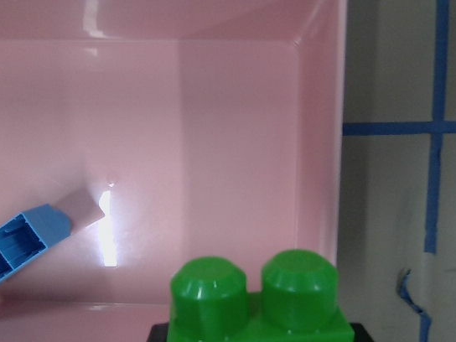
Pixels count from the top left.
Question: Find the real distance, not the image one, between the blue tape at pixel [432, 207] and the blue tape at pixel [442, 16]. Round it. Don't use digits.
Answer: fifteen centimetres

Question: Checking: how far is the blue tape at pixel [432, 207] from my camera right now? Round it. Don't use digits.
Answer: thirty-two centimetres

